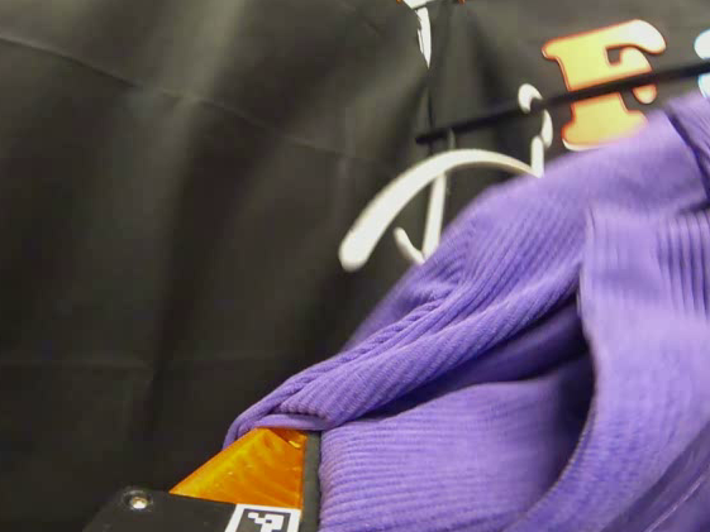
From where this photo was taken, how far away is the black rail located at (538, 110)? It's about 27.3 centimeters away.
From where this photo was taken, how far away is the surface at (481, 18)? It's about 67.3 centimeters away.
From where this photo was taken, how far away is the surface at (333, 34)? It's about 56.4 centimeters away.
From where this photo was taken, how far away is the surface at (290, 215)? It's about 54.1 centimeters away.
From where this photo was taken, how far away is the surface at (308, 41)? It's about 52.3 centimeters away.
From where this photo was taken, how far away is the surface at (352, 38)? It's about 60.2 centimeters away.
